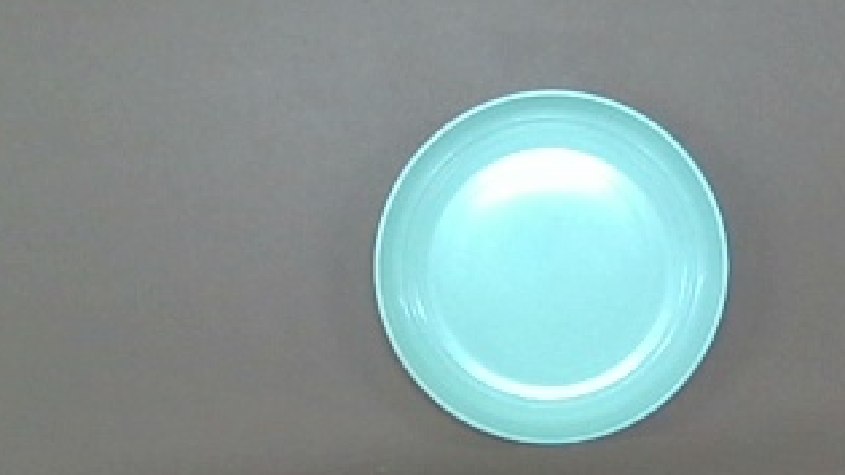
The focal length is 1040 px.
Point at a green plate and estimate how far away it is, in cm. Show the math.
Pixel: (551, 242)
Endpoints: (551, 92), (551, 444)
Apparent span = 444 − 92 = 352 px
Actual span ≈ 19.7 cm
Depth = focal length × actual span / apparent span = 1040 × 19.7 / 352 = 58.2 cm
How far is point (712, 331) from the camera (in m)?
0.583
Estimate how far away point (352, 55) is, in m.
0.590
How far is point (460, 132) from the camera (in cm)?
57.8
